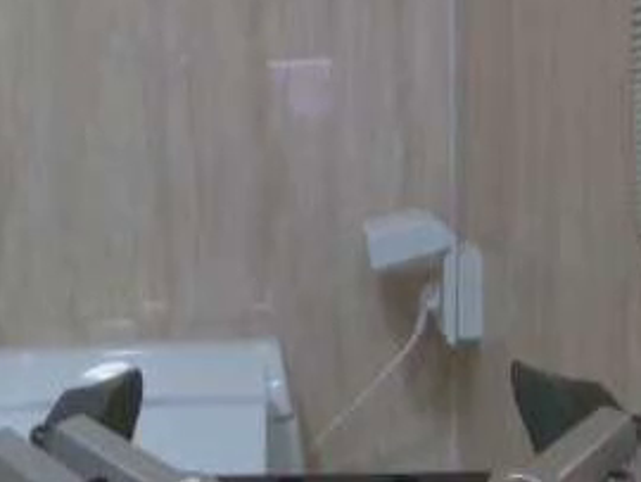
**Tell me how far into the scene pixel (46,184) sits, measured from the camera.
(A) 106 centimeters
(B) 187 centimeters
(C) 60 centimeters**
A

**How much distance separates the camera from pixel (409,233)?
(A) 99 centimeters
(B) 60 centimeters
(C) 37 centimeters
(D) 22 centimeters**
A

**Along the viewing direction, how far away is pixel (373,195)?
(A) 56 centimeters
(B) 109 centimeters**
B

**From this vantage point, how far off is pixel (321,400)?
(A) 17 centimeters
(B) 32 centimeters
(C) 111 centimeters
(D) 59 centimeters**
C

**Would pixel (426,400) be more than 50 centimeters from the camera in this shot?
(A) Yes
(B) No**
A

